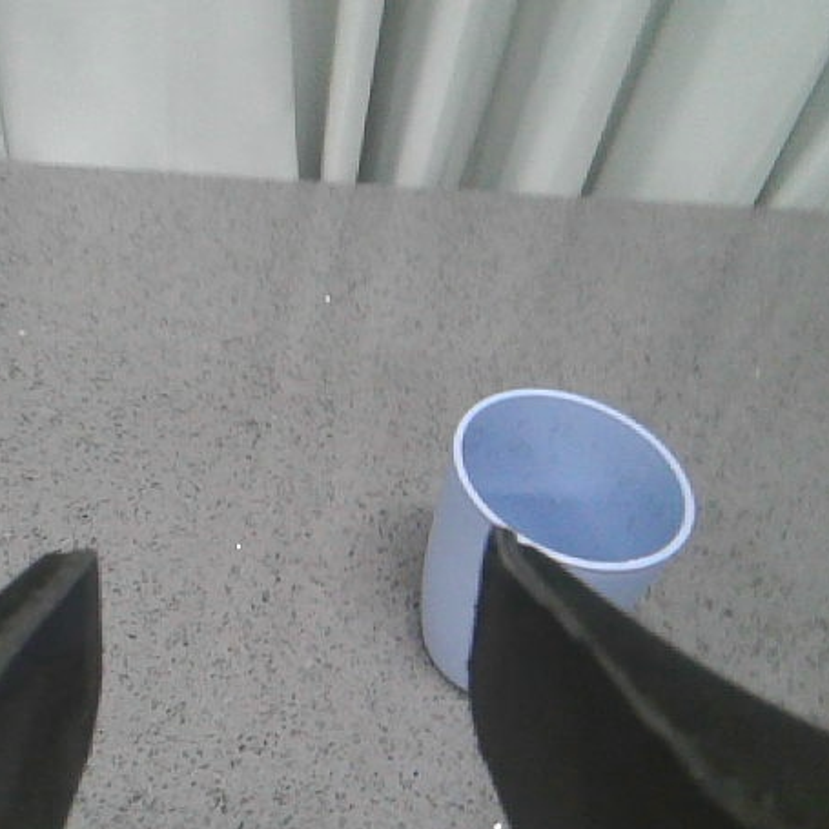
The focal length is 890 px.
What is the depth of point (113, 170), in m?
0.60
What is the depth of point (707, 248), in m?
0.62
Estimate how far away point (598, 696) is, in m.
0.08
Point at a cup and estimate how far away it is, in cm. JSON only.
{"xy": [551, 465], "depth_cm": 33.8}
